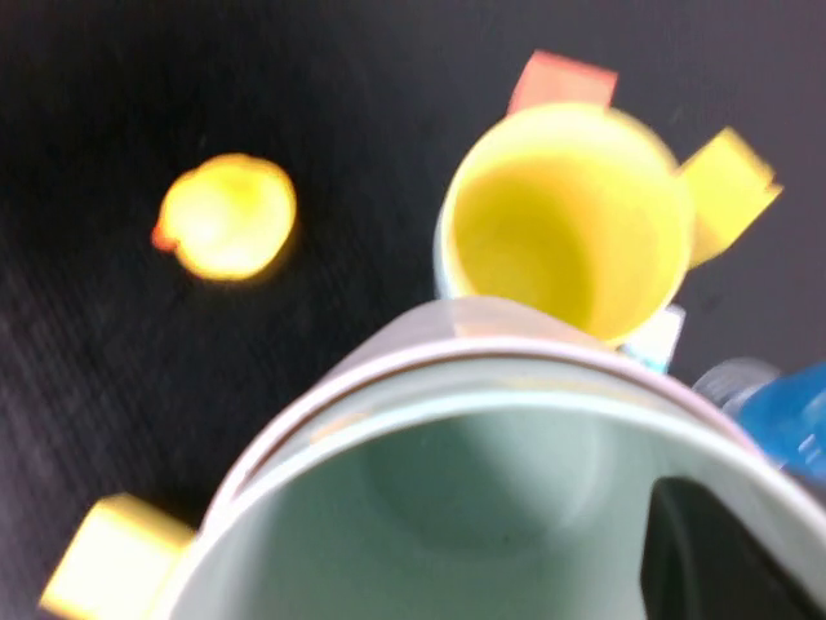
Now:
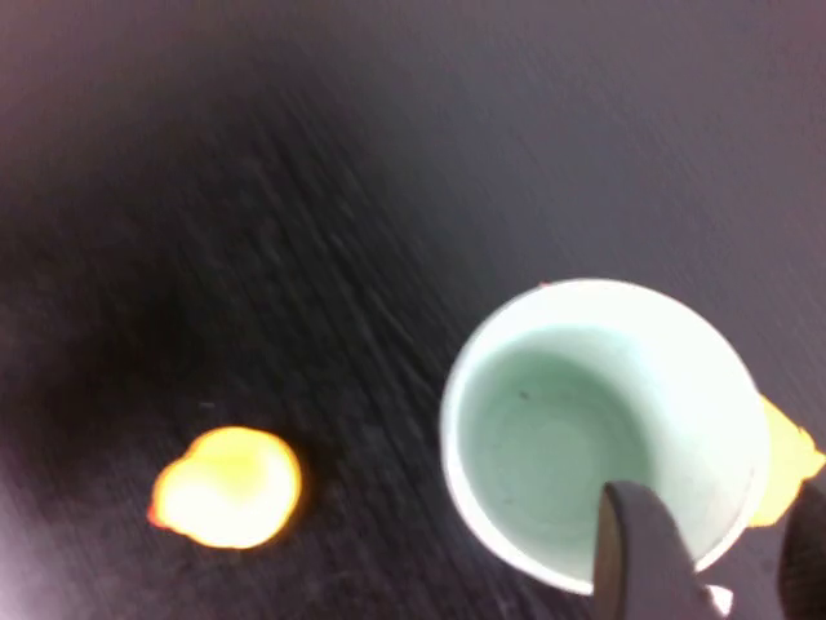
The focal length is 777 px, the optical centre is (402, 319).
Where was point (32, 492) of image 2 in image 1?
[17, 223]
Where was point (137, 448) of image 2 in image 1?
[124, 184]
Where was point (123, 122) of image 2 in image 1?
out of view
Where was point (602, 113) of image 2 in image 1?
out of view
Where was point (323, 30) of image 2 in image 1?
out of view
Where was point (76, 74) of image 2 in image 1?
out of view
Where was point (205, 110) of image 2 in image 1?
out of view
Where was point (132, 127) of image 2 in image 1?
out of view
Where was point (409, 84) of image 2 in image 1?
out of view
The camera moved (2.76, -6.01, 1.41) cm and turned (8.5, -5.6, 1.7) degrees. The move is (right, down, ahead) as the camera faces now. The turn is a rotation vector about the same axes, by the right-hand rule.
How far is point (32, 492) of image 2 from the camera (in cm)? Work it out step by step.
Same point in image 1: (17, 223)
Lens distortion: small
Without the rotation = (17, 223) rotated by (-8.5, 5.6, -1.7) degrees = (109, 350)
Shift in y = 350 - 492 = -142 px
Pixels from centre = 350 - 319 = 31 px
Depth = (focal length × move down - pixels from centre × move ahead) / shift = (777 × (-6.01) - 31 × 1.41) / (-142) = (-4669.77 - 43.71) / (-142) = -4713.48 / (-142) = 33.2 cm
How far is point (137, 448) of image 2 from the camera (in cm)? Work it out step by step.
Same point in image 1: (124, 184)
Lens distortion: small
Without the rotation = (124, 184) rotated by (-8.5, 5.6, -1.7) degrees = (208, 310)
Shift in y = 310 - 448 = -138 px
Pixels from centre = 310 - 319 = -9 px
Depth = (focal length × move down - pixels from centre × move ahead) / shift = (777 × (-6.01) - (-9) × 1.41) / (-138) = (-4669.77 - (-12.69)) / (-138) = -4657.08 / (-138) = 33.7 cm
